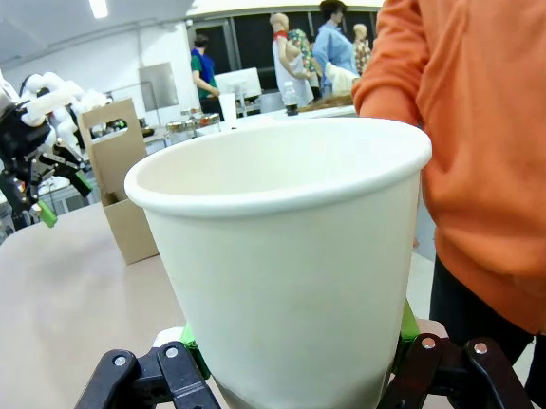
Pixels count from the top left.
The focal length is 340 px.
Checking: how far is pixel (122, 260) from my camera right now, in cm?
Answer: 47.6
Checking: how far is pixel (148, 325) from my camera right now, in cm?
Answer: 32.3
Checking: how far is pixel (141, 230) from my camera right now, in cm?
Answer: 45.3
